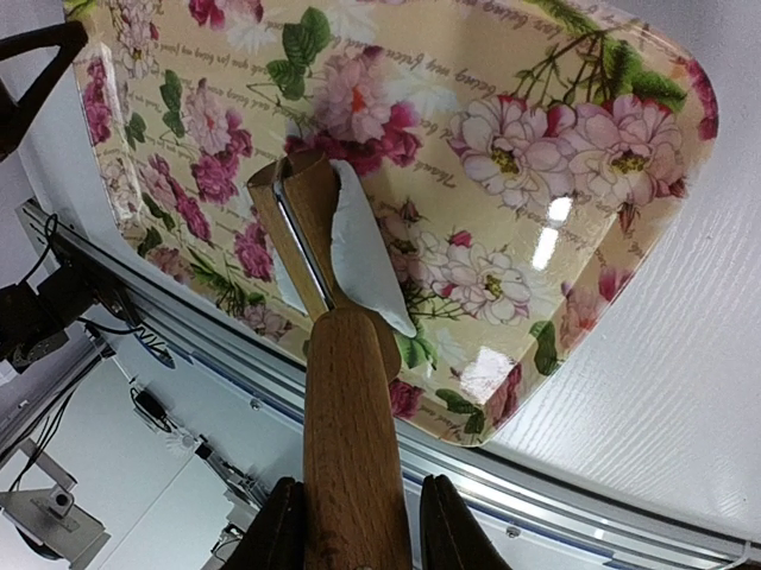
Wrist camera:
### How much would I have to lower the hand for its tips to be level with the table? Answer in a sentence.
I'd estimate 85 mm.

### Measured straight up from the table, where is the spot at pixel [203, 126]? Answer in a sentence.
It's 0 mm up.

